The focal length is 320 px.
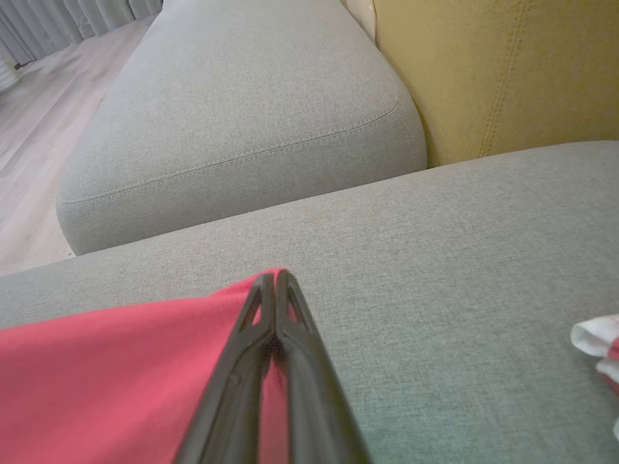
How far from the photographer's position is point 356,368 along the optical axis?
6.44 inches

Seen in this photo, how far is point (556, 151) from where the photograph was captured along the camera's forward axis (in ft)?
0.933

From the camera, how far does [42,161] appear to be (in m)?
1.311

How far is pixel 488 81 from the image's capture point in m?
0.344

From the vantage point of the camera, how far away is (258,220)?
280 mm

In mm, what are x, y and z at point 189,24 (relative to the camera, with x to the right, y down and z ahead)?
(-285, -497, 757)

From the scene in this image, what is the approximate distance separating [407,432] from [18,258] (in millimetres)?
1225

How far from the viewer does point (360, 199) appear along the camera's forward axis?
27.6 cm

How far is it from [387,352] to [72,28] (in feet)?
13.224

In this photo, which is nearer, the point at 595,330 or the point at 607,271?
the point at 595,330

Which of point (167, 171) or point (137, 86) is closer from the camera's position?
point (167, 171)

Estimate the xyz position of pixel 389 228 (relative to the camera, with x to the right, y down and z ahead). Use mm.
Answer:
(56, -2, 235)

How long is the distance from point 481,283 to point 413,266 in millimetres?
37

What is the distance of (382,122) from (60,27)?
12.686ft

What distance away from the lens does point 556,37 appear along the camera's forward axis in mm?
292

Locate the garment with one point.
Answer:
(52, 373)

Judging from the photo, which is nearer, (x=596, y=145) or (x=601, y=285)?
(x=601, y=285)

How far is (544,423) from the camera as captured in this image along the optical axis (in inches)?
5.45
